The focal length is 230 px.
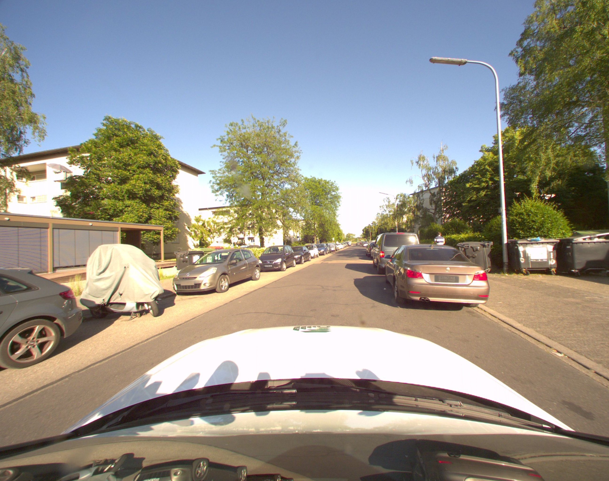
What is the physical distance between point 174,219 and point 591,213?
59.3 metres

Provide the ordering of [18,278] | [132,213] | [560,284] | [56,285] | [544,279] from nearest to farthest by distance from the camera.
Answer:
[18,278], [56,285], [560,284], [544,279], [132,213]

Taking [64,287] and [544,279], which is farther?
[544,279]

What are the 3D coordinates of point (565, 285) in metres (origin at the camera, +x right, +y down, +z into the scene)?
(7.17, 1.29, 6.36)

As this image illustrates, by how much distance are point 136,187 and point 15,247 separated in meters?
10.7

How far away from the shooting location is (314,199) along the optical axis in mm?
67367

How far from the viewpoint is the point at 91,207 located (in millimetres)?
19118

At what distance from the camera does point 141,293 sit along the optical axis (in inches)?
200

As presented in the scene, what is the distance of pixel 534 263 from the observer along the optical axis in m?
8.18

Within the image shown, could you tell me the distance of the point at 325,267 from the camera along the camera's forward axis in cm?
1390

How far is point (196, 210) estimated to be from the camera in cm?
3462

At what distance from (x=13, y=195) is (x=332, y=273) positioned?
20038 mm

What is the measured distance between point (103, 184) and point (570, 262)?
29588 millimetres

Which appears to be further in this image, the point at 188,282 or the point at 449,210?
the point at 449,210

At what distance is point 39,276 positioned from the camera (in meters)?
3.48

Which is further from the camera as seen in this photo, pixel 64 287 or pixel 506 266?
pixel 506 266

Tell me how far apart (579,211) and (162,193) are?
52.7 meters

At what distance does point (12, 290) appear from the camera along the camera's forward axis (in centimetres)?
320

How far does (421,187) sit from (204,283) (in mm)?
32670

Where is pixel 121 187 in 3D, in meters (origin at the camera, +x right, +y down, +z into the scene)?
(-16.34, -4.49, 19.85)

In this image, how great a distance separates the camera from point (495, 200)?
35.9m

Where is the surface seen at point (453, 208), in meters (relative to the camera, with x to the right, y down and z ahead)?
(29.76, -6.19, 46.96)

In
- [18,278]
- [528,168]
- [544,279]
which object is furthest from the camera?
[528,168]
